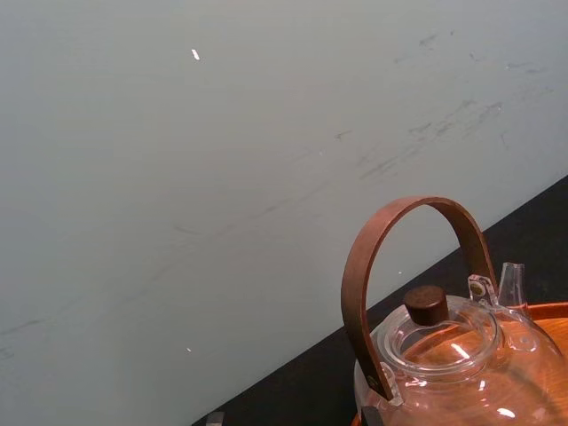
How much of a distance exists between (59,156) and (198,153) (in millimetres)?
133

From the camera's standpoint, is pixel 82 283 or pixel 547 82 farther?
pixel 547 82

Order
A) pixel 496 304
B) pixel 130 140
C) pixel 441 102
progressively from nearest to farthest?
pixel 496 304, pixel 130 140, pixel 441 102

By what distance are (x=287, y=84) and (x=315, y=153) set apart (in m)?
0.08

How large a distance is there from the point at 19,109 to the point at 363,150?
35.6 cm

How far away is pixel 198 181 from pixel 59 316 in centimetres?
19.9

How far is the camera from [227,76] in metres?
0.37

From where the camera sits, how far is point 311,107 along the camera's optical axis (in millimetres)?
397

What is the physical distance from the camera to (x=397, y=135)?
43.3 cm

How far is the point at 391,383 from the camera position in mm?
208

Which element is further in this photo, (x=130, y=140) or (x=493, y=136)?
(x=493, y=136)

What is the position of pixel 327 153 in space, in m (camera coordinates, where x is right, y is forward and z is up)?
(0.046, 0.409, 0.069)

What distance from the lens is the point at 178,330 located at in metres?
0.39

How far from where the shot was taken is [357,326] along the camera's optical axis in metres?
0.20

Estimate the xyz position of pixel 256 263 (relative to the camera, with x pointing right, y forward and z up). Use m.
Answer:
(-0.035, 0.404, -0.057)

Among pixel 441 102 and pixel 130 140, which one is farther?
pixel 441 102

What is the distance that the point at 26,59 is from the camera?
12.70 inches

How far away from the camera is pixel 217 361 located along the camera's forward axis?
0.41m

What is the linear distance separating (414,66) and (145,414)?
51.9cm

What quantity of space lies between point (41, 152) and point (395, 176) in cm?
38.6

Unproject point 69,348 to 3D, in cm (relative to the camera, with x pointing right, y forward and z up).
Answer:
(-22.9, 36.8, -14.3)

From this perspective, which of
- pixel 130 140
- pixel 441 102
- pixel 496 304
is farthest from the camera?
pixel 441 102

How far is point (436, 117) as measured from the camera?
17.52 inches
